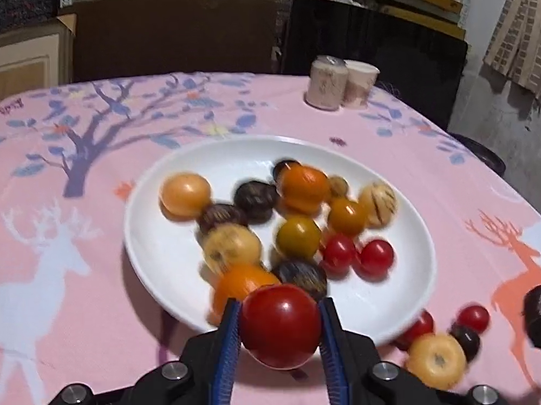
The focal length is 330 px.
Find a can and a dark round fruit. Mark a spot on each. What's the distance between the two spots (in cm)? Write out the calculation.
Can: pixel (330, 72), depth: about 52.3 cm
Dark round fruit: pixel (297, 272), depth: about 22.5 cm
Difference in the image plane: about 30.6 cm
Depth difference = 52.3 - 22.5 = 29.8 cm
Total distance = sqrt(difference in the image plane^2 + depth difference^2) = sqrt(30.6^2 + 29.8^2) = 42.7 cm
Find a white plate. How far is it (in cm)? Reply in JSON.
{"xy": [164, 252], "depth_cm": 24.4}
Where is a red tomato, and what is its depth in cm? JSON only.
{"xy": [278, 323], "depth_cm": 10.3}
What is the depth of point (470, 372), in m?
0.21
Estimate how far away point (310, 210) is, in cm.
30.1
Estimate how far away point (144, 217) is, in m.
0.25
